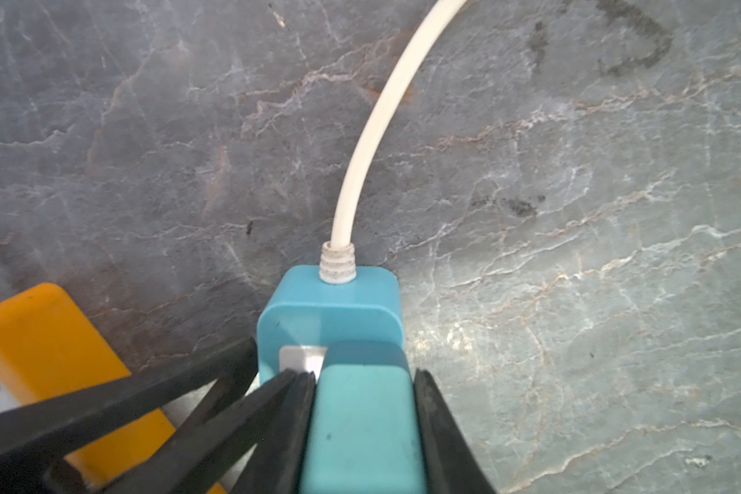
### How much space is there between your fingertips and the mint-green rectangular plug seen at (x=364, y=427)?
2.0 cm

